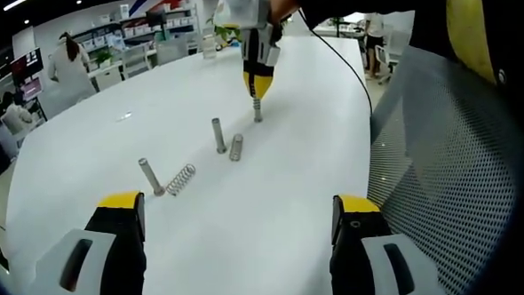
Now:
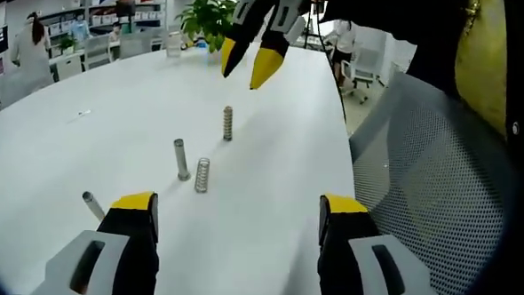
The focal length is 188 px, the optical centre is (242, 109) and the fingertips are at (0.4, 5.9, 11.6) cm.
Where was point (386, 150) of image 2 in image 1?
[403, 124]
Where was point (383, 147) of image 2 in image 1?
[400, 122]
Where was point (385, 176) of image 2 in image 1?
[401, 148]
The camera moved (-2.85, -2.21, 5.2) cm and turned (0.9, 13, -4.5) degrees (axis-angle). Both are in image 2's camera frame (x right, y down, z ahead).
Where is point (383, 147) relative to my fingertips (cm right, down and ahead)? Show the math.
Match in image 1: (400, 122)
Lens distortion: too large to triangulate
Estimated depth ≈ 24.5 cm
Right of the camera ≈ 23.5 cm
Down from the camera ≈ 6.4 cm
Offset = (right, down, depth) - fingertips = (23.5, 6.4, 24.5) - (0.4, 5.9, 11.6) = (23.1, 0.5, 12.9) cm
Would closing now pinch that exact spot? no
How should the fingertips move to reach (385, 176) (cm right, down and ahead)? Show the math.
Match in image 1: (401, 148)
Lens distortion: significant, but it mostly cancels in the depth
Without the rotation = (401, 148) rotated by (-0.9, -13, 4.5) degrees = (336, 155)
Disparity in x = 336 - 385 = -49 px
Pixels from centre = 336 - 242 = 94 px
Depth = (focal length × move right - pixels from centre × move ahead) / disparity = (188 × (-2.85) - 94 × 5.2) / (-49) = (-535.8 - 488.8) / (-49) = -1024.6 / (-49) = 20.9 cm
Right of the camera ≈ 21.4 cm
Down from the camera ≈ 10.0 cm
Offset = (right, down, depth) - fingertips = (21.4, 10.0, 20.9) - (0.4, 5.9, 11.6) = (21.0, 4.1, 9.3) cm
Would closing now pinch that exact spot? no
